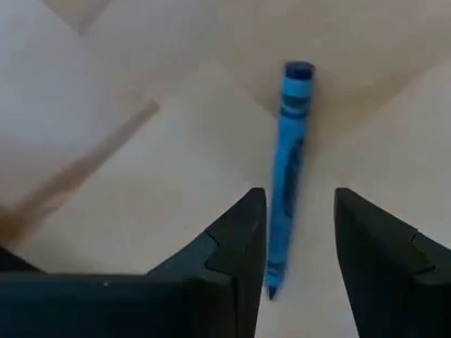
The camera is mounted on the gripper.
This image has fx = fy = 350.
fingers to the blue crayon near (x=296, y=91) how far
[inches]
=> It measures 1.4 inches.
